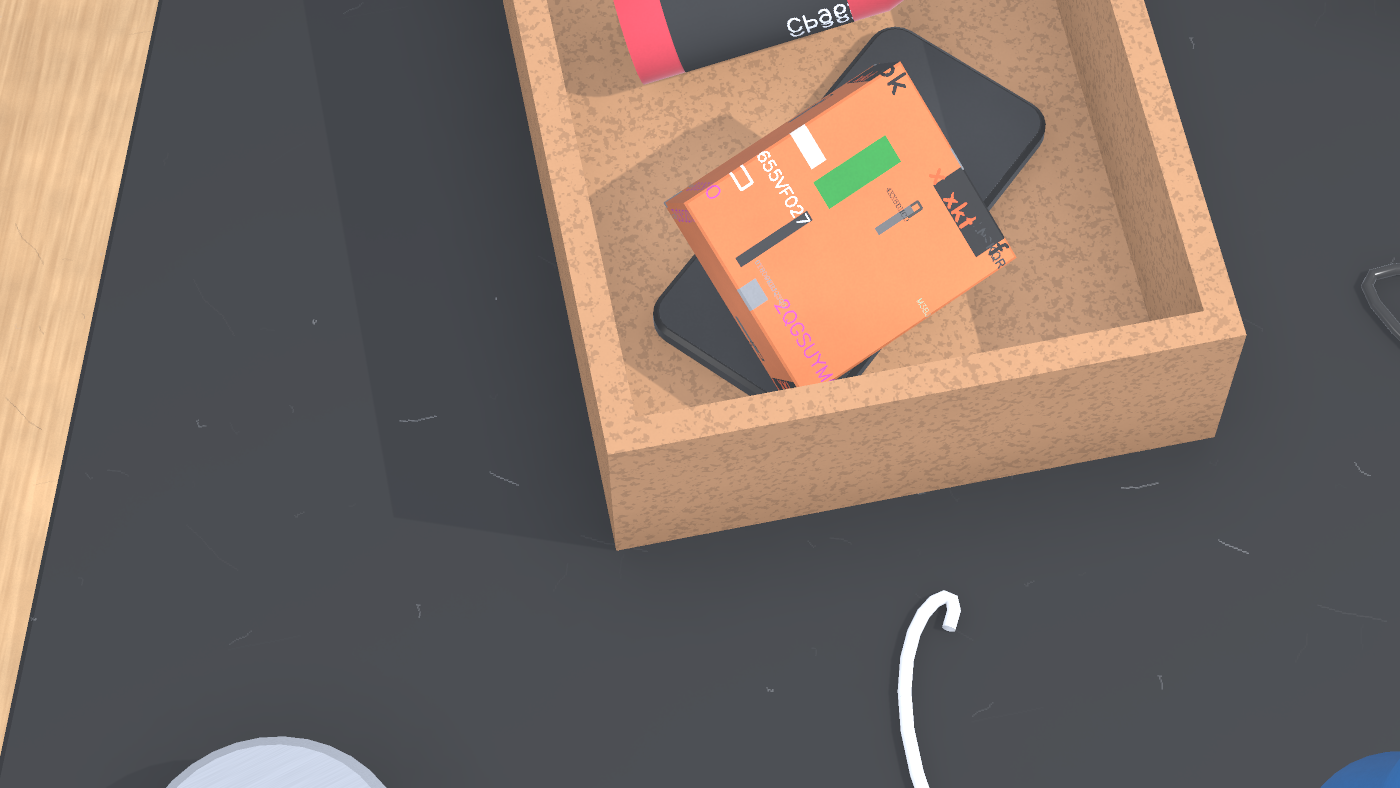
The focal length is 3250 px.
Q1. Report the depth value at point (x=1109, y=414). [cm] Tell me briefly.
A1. About 103.4 cm.

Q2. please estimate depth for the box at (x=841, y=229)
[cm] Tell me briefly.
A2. The box at (x=841, y=229) sits about 103.6 cm away.

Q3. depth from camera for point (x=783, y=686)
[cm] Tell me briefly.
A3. It's roughly 103.2 cm from the lens.

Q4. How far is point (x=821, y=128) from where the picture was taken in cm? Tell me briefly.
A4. Somewhere near 103.2 cm.

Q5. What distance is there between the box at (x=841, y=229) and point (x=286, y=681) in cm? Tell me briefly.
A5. The distance is about 22.8 cm.

